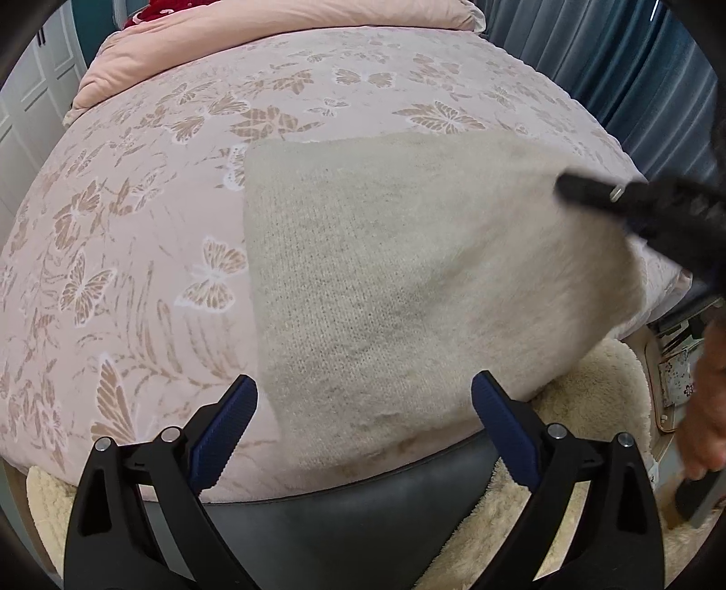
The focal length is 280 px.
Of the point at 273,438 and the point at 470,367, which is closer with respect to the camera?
the point at 470,367

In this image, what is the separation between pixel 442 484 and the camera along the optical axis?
7.23 inches

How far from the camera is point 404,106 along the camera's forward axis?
14.36 inches

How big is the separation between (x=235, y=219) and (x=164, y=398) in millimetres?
176

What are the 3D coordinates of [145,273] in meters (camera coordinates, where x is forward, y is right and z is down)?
(0.214, -0.212, -0.021)

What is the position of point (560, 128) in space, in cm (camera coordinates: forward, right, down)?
(43.8, 45.9, -38.6)

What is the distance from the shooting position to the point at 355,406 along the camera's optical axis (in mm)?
132

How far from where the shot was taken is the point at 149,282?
210 mm

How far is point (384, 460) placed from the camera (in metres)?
0.187

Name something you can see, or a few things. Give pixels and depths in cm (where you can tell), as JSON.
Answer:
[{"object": "sweater", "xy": [408, 272]}, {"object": "bed", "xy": [159, 204], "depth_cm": 25.1}, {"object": "pink quilt", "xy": [272, 41]}, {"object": "fluffy cream rug", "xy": [590, 408], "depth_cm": 16.2}]

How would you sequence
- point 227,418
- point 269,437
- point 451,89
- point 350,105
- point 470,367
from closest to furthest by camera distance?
point 227,418 < point 470,367 < point 269,437 < point 350,105 < point 451,89

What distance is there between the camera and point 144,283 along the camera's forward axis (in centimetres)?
20.9

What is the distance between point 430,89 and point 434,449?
1.842 ft

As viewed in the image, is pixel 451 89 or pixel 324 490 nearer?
pixel 324 490

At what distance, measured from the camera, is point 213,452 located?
0.223 ft

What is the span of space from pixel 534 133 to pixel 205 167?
0.551 metres

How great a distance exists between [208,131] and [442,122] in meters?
0.349

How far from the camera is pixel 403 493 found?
0.179 meters
